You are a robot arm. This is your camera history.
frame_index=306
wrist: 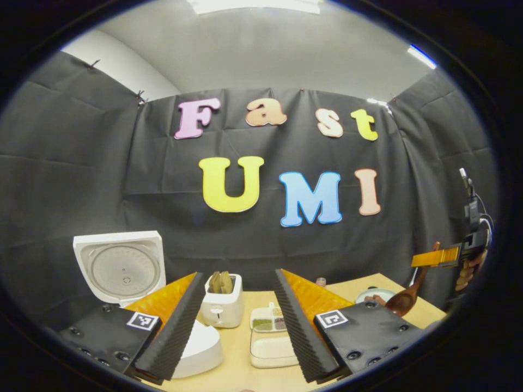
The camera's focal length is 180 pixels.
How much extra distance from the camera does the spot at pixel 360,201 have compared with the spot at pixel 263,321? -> 45.5 cm
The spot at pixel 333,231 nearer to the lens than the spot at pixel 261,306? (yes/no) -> No
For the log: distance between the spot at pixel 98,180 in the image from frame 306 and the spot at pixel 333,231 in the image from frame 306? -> 138.7 cm
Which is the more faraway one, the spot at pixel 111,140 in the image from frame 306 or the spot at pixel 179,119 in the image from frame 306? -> The spot at pixel 179,119 in the image from frame 306
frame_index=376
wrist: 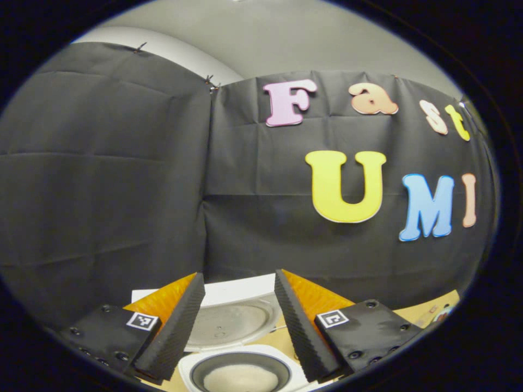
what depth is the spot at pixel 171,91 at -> 68.2 cm
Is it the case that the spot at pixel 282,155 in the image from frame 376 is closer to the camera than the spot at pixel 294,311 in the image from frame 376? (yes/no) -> No
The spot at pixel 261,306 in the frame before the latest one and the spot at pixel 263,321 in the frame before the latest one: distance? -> 12.8 cm
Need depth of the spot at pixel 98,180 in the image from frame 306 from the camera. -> 65.2 cm
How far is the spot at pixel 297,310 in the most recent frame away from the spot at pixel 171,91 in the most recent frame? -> 106.2 cm
